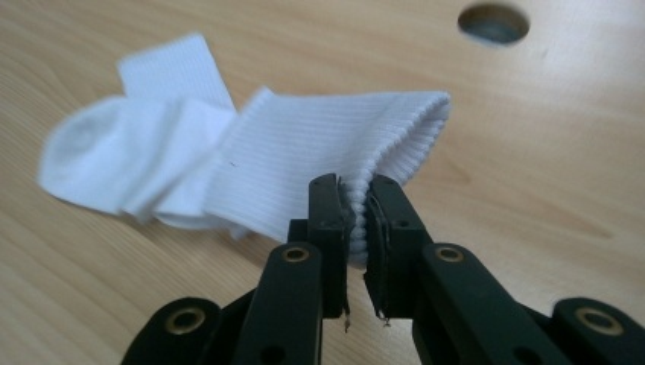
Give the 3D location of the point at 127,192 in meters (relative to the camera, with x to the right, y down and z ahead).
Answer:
(-0.118, 0.006, 0.200)

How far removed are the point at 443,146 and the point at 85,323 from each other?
226mm

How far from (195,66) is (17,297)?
0.602 ft

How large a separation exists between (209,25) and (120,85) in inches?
3.44

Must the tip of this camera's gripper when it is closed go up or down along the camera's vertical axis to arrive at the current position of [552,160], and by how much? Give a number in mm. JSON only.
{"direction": "up", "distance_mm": 19}

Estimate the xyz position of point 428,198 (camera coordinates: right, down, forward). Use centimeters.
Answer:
(6.0, 0.9, 18.7)

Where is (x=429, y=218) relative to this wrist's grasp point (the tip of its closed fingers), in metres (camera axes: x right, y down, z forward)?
(0.050, 0.013, 0.070)

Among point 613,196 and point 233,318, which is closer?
point 233,318

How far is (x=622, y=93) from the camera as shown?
204 mm

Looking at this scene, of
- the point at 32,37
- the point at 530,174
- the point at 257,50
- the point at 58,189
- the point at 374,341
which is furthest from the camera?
the point at 32,37

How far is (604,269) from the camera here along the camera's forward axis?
160 millimetres

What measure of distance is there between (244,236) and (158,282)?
53mm

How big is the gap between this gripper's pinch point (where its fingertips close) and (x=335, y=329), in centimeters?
8.3

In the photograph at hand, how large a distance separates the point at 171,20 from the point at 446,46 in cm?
23.2

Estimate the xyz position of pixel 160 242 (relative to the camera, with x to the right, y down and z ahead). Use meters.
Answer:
(-0.095, 0.036, 0.194)

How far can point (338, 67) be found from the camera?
9.46 inches

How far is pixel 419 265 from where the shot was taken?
0.073 m

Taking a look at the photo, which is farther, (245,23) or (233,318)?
(245,23)

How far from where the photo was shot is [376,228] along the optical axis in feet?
0.270

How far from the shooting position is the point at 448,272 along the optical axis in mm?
65

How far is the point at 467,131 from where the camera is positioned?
204mm

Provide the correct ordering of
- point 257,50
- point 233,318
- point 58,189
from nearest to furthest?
point 233,318 → point 58,189 → point 257,50

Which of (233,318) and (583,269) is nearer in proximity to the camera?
(233,318)

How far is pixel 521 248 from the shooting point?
6.67 inches

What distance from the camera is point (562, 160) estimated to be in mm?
188

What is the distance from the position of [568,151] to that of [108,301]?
0.900ft

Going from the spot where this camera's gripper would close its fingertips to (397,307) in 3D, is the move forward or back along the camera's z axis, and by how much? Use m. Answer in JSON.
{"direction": "back", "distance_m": 0.034}
